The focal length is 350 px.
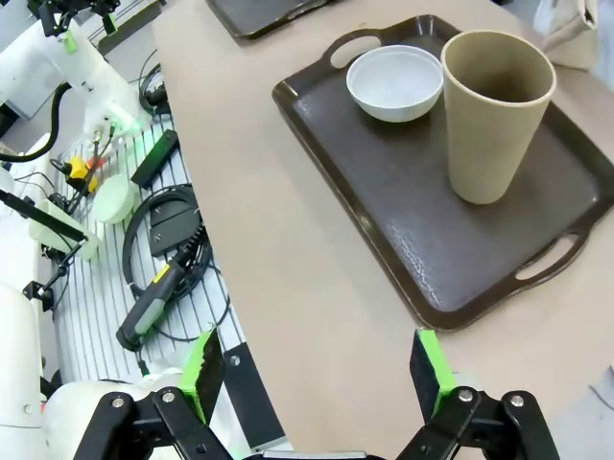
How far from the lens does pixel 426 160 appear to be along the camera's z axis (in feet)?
1.206

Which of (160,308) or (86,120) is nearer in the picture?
(160,308)

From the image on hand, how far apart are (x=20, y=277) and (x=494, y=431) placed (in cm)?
97.1

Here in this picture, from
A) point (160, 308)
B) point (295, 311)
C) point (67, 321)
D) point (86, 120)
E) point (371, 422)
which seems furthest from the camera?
point (86, 120)

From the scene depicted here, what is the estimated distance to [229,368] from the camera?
0.480m

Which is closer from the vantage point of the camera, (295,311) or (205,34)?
(295,311)

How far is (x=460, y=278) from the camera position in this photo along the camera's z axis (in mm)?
311

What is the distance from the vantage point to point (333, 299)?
13.52 inches

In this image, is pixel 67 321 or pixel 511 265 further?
pixel 67 321

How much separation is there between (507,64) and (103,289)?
76.4 cm

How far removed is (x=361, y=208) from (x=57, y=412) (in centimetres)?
39.1

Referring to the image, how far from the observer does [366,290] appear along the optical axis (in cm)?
33.7

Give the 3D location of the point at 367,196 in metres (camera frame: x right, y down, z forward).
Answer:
(0.061, -0.044, 0.372)

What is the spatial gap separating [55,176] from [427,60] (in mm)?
1076

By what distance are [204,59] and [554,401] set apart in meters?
0.745

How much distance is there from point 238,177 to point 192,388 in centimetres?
37.2

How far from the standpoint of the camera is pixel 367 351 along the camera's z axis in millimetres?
313

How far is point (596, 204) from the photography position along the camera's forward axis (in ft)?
0.935

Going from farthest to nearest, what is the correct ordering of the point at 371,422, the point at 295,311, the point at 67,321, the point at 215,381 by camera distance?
the point at 67,321 → the point at 295,311 → the point at 371,422 → the point at 215,381

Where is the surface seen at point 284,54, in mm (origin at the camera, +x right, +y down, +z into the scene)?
(-46, -306, 524)

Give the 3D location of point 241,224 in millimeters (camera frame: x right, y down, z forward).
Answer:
(-85, -16, 412)

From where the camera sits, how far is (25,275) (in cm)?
64.8

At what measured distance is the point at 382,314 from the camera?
323 millimetres
